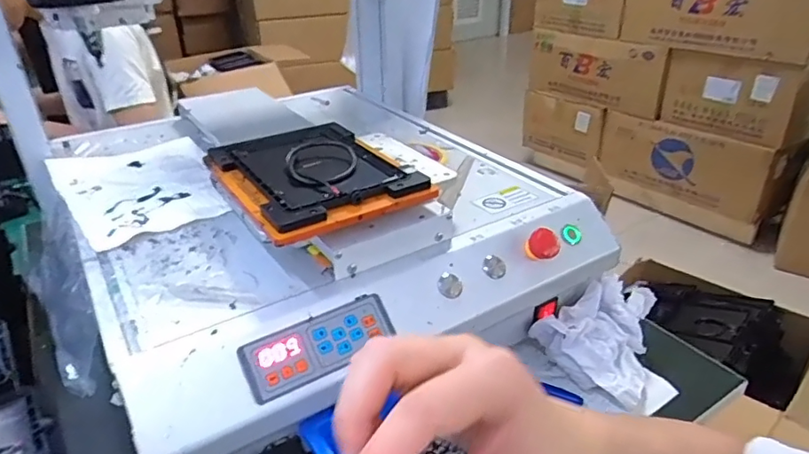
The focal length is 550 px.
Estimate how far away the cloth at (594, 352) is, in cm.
53.9
